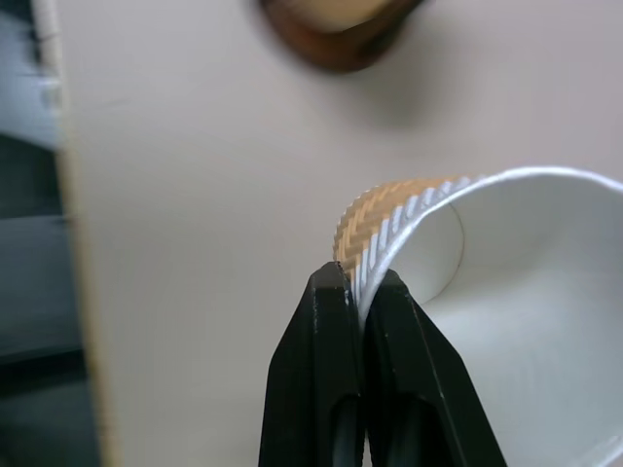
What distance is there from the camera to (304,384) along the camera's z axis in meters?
0.061

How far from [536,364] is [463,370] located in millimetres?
65

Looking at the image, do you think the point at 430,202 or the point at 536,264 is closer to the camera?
the point at 430,202

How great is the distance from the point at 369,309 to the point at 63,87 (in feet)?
0.703

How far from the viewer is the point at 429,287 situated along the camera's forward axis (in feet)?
0.472

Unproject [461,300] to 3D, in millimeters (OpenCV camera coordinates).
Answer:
(56, 24, 139)

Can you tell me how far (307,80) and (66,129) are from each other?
0.140 metres

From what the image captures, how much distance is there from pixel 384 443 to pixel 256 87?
0.703 feet

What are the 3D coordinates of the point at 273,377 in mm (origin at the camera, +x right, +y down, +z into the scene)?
(-5, 23, 62)

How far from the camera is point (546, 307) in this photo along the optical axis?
11.6 cm

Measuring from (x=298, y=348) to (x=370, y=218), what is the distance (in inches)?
1.40

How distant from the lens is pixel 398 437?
2.40 inches

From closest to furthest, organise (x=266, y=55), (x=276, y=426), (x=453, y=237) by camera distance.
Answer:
(x=276, y=426)
(x=453, y=237)
(x=266, y=55)

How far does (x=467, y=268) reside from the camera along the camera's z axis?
14.0 cm

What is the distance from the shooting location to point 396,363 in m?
0.061

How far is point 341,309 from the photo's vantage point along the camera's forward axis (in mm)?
69

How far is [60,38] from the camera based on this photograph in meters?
0.199

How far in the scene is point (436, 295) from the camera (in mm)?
146

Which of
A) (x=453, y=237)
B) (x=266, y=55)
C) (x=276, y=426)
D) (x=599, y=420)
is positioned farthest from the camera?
(x=266, y=55)

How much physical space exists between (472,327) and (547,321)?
2.3 centimetres

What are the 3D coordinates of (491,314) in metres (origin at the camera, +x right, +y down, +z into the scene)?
(0.062, 0.027, 0.128)

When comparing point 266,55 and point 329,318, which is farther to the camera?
point 266,55
